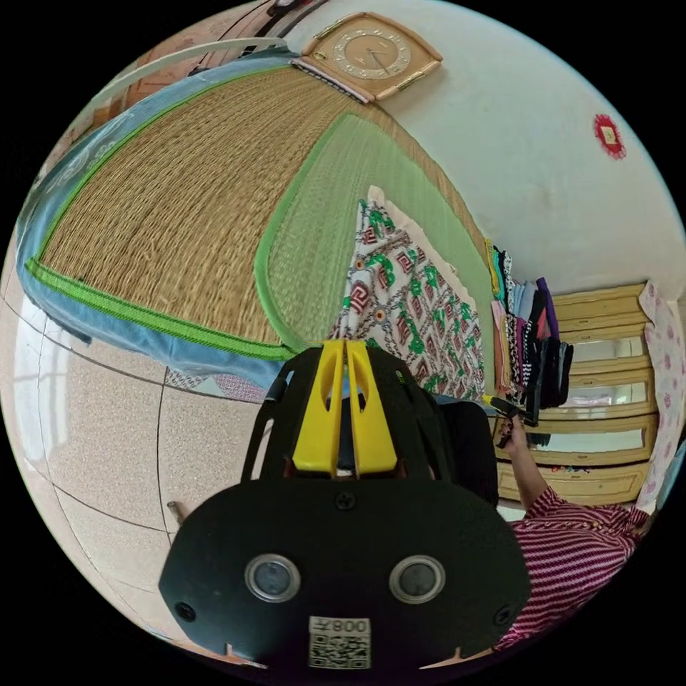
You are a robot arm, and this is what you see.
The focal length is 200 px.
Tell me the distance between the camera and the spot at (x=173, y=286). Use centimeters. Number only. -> 16.3
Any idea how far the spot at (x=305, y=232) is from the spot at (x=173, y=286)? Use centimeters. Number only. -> 19.9
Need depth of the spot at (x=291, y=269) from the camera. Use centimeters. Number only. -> 25.3
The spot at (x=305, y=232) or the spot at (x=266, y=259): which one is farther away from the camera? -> spot at (x=305, y=232)
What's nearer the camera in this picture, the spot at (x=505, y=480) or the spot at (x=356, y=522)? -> spot at (x=356, y=522)
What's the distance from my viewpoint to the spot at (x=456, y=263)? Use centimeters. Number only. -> 67.7
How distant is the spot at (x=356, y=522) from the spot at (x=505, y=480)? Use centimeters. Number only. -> 231.5
